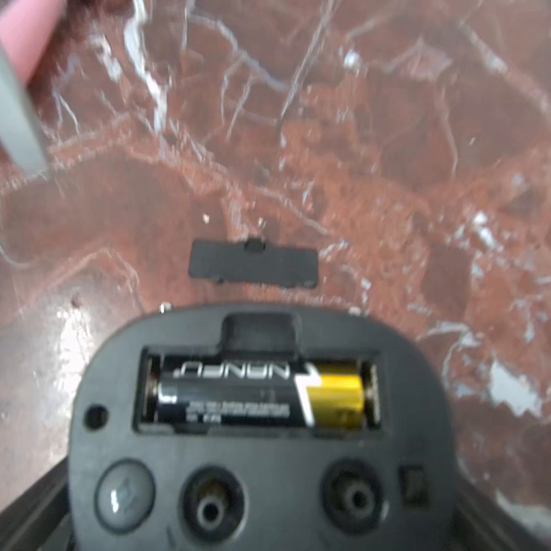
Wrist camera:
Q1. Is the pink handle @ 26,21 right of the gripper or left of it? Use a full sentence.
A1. To center on the pink handle @ 26,21, the arm must translate left.

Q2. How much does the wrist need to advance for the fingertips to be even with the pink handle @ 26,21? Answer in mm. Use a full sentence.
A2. The fingertips would come level with the pink handle @ 26,21 after a forward move of 143 millimetres.

